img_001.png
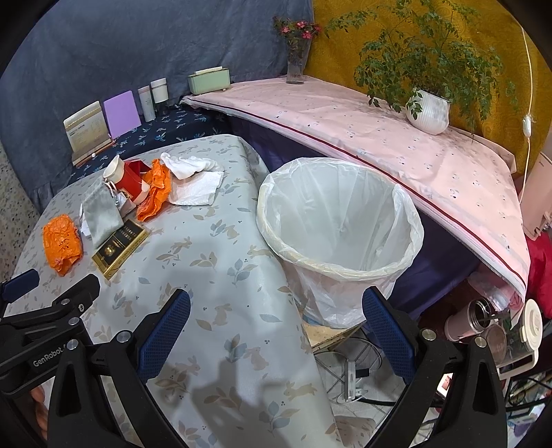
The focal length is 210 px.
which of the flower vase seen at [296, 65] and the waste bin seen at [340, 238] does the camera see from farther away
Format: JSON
{"estimate": "flower vase"}

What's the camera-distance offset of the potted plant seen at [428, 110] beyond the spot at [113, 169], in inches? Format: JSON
{"estimate_in": 8.1}

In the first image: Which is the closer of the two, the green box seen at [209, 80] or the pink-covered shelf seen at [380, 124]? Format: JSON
{"estimate": "pink-covered shelf"}

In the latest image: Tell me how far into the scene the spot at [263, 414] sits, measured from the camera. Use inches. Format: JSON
{"estimate_in": 5.1}

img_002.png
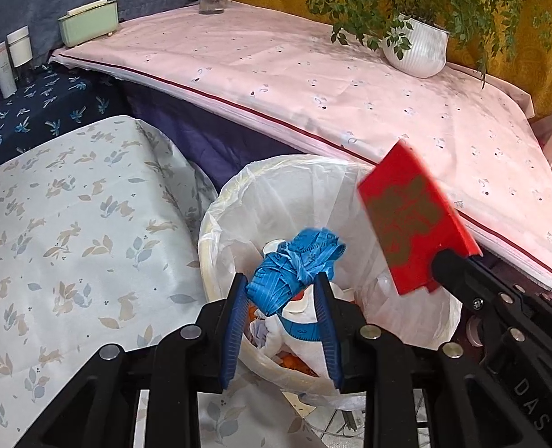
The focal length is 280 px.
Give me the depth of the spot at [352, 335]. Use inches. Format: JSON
{"estimate_in": 3.1}

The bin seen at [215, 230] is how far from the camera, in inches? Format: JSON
{"estimate_in": 9.1}

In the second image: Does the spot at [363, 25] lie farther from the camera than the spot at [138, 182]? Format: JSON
{"estimate": true}

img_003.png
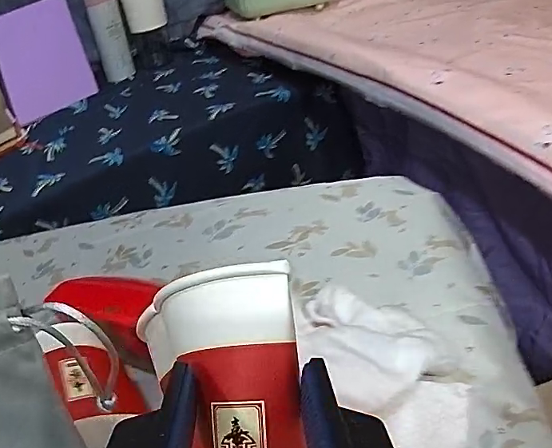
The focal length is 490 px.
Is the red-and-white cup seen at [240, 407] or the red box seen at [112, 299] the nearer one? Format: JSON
{"estimate": "red-and-white cup"}

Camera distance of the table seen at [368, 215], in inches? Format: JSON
{"estimate_in": 15.6}

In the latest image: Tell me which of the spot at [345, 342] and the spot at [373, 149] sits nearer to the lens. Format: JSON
{"estimate": "spot at [345, 342]"}

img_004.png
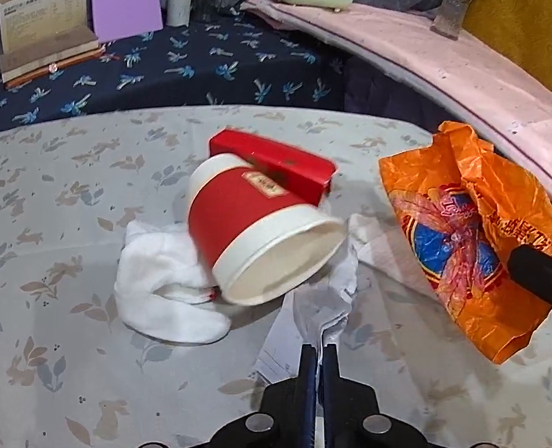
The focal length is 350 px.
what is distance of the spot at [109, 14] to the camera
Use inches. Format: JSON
{"estimate_in": 24.3}

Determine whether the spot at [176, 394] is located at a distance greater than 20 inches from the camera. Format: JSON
{"estimate": false}

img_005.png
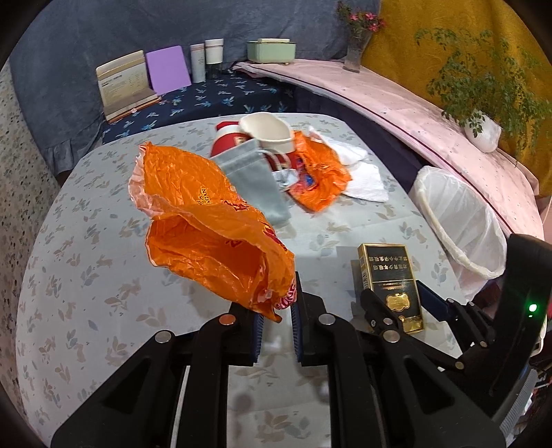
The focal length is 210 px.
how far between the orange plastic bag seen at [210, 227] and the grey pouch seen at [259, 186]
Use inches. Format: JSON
{"estimate_in": 5.7}

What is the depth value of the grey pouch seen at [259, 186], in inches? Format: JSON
{"estimate_in": 8.5}

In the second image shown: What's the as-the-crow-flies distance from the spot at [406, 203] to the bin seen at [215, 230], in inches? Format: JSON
{"estimate_in": 6.0}

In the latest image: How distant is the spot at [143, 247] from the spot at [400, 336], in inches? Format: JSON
{"estimate_in": 9.7}

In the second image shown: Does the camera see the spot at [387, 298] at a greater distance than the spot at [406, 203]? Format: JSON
{"estimate": true}

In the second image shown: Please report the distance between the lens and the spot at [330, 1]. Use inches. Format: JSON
{"estimate_in": 18.2}

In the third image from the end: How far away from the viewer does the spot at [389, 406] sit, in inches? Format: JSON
{"estimate_in": 9.4}

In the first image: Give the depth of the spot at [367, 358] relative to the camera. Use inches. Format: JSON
{"estimate_in": 29.3}

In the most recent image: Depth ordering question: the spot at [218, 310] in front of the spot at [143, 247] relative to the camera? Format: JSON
{"estimate": true}

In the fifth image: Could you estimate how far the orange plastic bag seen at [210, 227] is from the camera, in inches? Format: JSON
{"estimate_in": 3.1}

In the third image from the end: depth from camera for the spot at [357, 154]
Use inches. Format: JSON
{"estimate_in": 32.6}

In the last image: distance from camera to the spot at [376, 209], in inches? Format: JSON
{"estimate_in": 10.3}

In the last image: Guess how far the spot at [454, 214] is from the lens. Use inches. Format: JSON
{"estimate_in": 14.3}

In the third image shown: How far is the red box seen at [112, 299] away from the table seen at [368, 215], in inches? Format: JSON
{"estimate_in": 8.4}

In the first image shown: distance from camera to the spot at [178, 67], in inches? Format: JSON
{"estimate_in": 28.9}

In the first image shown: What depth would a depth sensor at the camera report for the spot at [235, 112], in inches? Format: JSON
{"estimate_in": 22.5}

